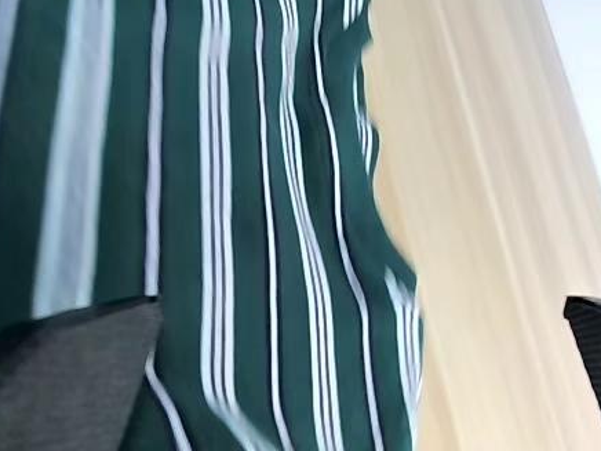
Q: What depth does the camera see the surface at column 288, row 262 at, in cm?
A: Approximately 17.0cm.
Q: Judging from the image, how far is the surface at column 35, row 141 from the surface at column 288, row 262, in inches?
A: Approximately 3.6in.
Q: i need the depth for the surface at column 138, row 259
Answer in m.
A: Approximately 0.121m.
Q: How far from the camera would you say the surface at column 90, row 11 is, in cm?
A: Approximately 15.0cm.
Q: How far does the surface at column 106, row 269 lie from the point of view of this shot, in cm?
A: Approximately 11.4cm.
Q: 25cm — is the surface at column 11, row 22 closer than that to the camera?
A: Yes.
